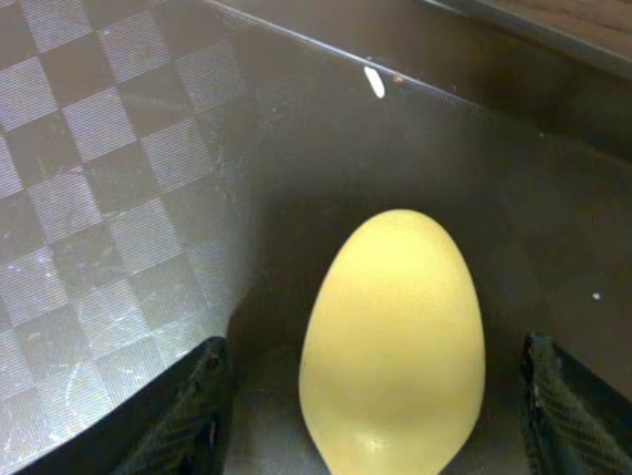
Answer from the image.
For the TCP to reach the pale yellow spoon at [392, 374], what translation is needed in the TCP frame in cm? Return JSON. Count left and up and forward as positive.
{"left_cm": -0.5, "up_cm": 0.7, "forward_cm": -0.6}
